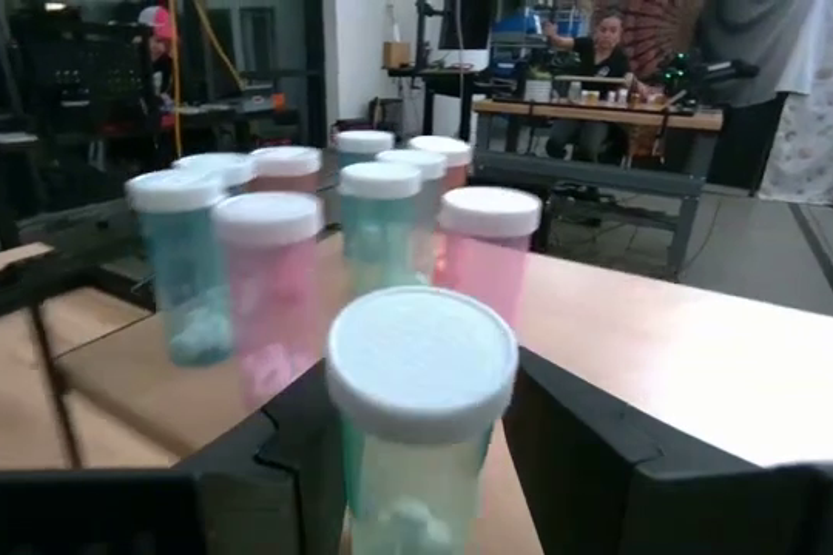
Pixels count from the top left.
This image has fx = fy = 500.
Operator: Which way, right or left, should the robot turn its wrist to bring the pink bottle @ (270, 222) to the middle of the picture?
Robot: Left
Operator: Placing a thin print of this photo face up on a lightbox and looking down, which side would the pink bottle @ (270, 222) appear on: right or left?
Robot: Left
